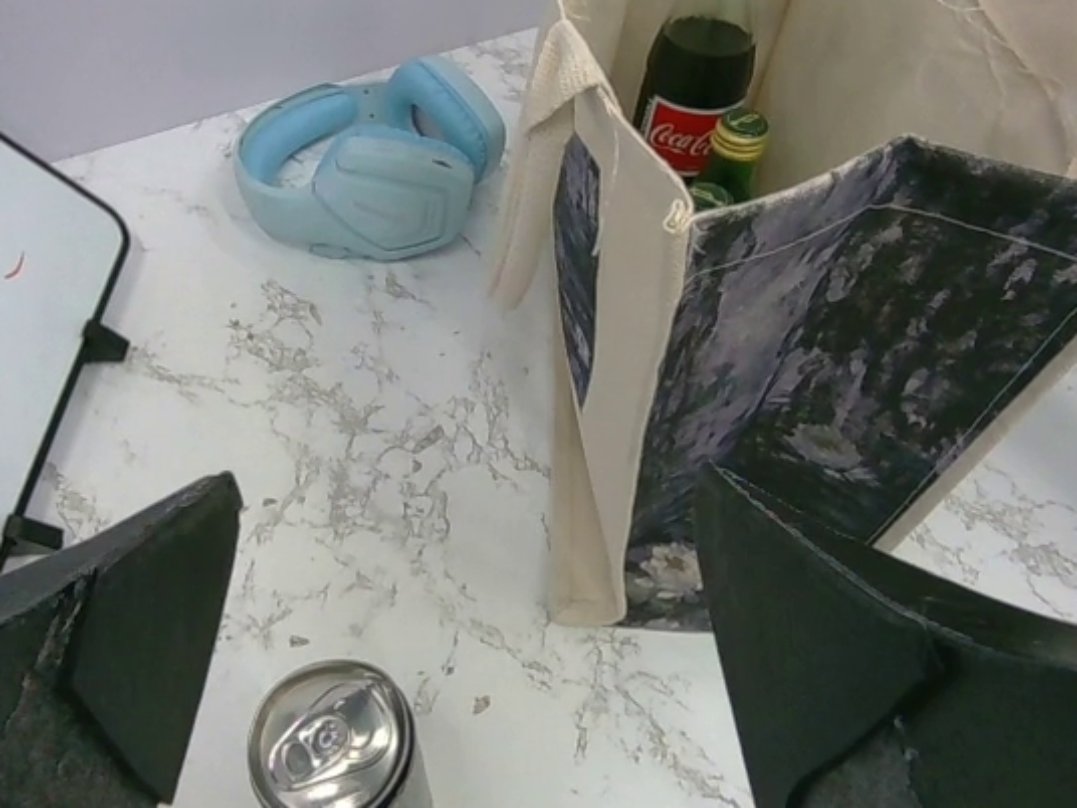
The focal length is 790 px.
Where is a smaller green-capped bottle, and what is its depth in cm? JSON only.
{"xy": [738, 139], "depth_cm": 40.2}
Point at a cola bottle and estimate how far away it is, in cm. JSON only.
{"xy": [704, 49], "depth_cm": 42.4}
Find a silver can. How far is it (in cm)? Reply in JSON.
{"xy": [332, 756], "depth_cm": 26.0}
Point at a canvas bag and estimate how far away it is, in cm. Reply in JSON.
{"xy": [939, 23], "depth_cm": 33.7}
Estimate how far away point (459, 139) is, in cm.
58.1
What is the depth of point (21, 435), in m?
0.457
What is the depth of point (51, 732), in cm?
8.3
